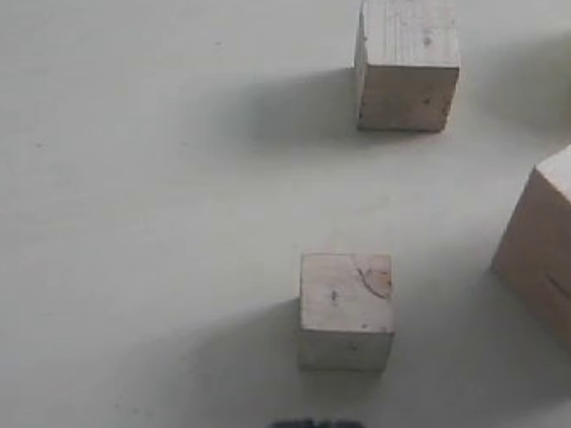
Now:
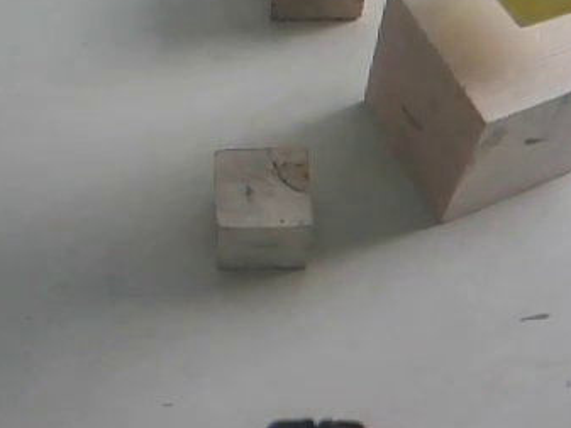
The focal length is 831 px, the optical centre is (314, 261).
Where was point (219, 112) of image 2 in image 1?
[305, 216]
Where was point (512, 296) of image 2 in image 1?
out of view
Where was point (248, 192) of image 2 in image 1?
[333, 295]
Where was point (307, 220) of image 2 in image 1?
[388, 327]
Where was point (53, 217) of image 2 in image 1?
[143, 310]
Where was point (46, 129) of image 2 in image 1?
[142, 225]
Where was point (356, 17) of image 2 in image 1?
[440, 130]
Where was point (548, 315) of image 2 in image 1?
out of view
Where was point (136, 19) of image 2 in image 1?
[231, 125]
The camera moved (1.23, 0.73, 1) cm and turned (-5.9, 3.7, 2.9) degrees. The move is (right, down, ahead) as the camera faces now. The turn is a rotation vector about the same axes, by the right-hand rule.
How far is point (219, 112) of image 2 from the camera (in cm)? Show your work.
In image 1: (305, 216)
Lens distortion: small
Without the rotation = (305, 216) rotated by (5.9, -3.7, -2.9) degrees = (246, 131)
Disparity in x = 246 - 219 = 27 px
Pixels from centre = 246 - 314 = -68 px
Depth = (focal length * move right - pixels from centre * move ahead) / disparity = (831 * 1.23 - (-68) * 1) / 27 = (1022.13 - (-68)) / 27 = 1090.13 / 27 = 40.4 cm
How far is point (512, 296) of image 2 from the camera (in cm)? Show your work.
In image 1: out of view, so can't triangulate
Depth by eye: about 37.6 cm
